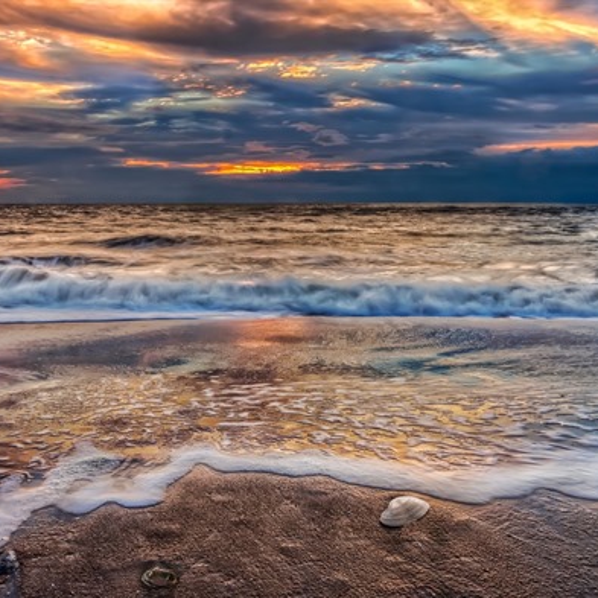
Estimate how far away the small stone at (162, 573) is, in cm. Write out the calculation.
Opposite edges: (140, 575), (179, 575)
Actual size ≈ 13.1 cm
Size in the image = 179 - 140 = 39 px
Focal length ≈ 650 px
Distance = focal length · actual size / size in the image = 650 · 13.1 / 39 = 218.3 cm
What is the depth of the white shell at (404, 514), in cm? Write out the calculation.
Opposite edges: (379, 522), (428, 502)
Actual size ≈ 21.5 cm
Size in the image = √((428 - 379)² + (522 - 502)²) = 53 px
Distance = focal length · actual size / size in the image = 650 · 21.5 / 53 = 263.7 cm
